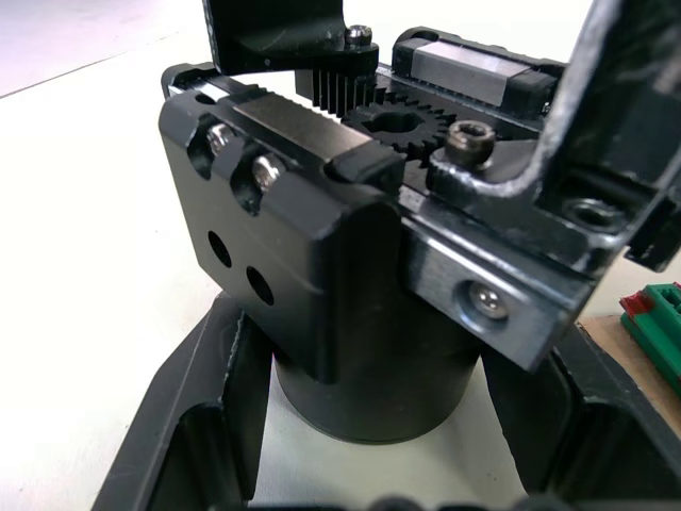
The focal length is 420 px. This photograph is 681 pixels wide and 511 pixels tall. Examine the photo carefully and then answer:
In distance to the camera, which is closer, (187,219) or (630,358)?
(187,219)

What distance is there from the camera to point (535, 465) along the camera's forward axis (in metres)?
0.068

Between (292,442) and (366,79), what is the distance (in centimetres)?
7.5

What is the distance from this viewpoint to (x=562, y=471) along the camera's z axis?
0.064 meters

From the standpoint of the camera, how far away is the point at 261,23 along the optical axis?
70 millimetres

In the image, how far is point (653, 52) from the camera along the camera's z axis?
39 mm

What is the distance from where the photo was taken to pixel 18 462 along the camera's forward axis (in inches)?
3.36

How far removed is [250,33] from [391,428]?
0.076 m

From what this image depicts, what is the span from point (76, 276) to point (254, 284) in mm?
88

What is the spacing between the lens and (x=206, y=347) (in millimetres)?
66

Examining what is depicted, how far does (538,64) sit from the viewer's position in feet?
0.228

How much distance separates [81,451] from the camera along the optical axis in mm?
87

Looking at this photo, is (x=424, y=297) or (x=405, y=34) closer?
(x=424, y=297)

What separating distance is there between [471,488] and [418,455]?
0.012 m

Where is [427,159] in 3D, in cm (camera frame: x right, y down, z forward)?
(1.3, -1.4, 6.3)

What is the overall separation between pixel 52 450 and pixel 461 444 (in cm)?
8.7

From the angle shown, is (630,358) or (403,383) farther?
(630,358)

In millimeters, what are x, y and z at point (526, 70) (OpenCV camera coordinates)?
(30, -30, 68)

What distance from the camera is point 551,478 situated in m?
0.065

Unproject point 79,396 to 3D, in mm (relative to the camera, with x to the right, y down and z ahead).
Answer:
(-60, 33, 96)
